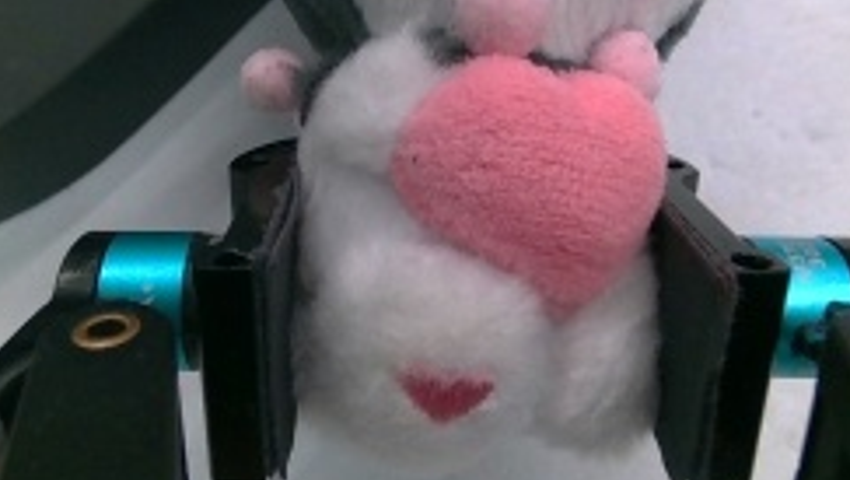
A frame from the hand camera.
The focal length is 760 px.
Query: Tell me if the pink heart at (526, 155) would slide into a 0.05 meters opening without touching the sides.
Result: Yes.
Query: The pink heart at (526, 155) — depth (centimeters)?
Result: Around 6.0 centimeters.
